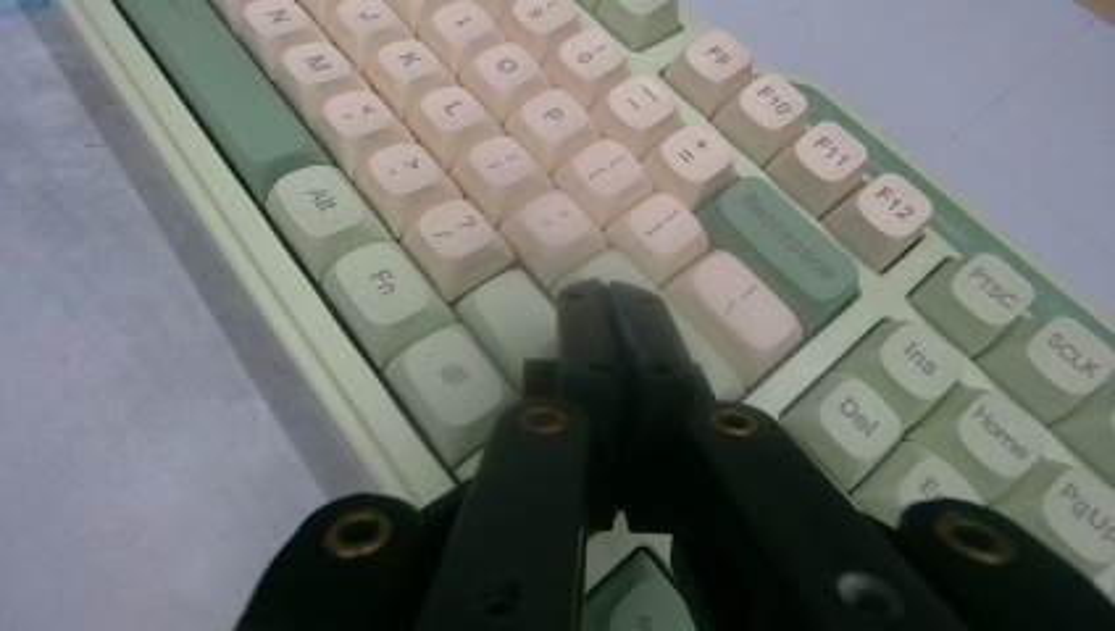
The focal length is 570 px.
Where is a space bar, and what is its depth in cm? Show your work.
Position in the image: (261, 138)
Opposite edges: (190, 105), (252, 60)
Span in the image = sqrt((252 - 190)^2 + (105 - 60)^2) = 77 px
Real span ≈ 1.7 cm
Distance = focal length * real span / span in the image = 570 * 1.7 / 77 = 12.6 cm
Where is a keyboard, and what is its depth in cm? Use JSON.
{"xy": [440, 159], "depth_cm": 13.0}
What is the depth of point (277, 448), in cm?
12.0
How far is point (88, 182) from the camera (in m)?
0.141
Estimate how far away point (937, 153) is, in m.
0.205
